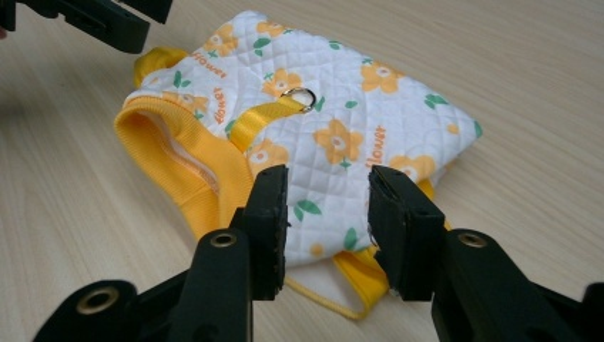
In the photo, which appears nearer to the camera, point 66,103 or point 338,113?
point 338,113

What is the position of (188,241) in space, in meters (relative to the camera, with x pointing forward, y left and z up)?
(0.182, 0.066, -0.042)

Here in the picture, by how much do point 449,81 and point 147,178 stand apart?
244 millimetres

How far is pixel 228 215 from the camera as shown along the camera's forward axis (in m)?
0.15

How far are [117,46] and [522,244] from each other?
26.1 cm

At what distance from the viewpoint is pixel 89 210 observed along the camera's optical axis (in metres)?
0.20

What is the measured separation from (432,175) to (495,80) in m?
0.15

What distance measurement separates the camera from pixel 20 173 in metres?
0.21

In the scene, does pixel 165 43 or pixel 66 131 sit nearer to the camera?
pixel 66 131

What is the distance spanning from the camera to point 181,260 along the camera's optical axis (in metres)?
0.18

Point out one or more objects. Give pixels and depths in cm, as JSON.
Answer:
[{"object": "garment", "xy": [321, 128], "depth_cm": 17.8}]

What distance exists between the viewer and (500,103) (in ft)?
0.79

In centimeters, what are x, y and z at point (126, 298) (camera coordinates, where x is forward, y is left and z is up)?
(5.7, 3.3, -2.4)

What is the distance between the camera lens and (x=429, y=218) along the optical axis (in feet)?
0.22

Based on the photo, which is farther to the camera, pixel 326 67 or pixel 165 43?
pixel 165 43

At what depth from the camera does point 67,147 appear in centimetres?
22.6

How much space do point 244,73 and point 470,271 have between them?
210mm

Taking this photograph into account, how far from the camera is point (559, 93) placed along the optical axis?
244 mm
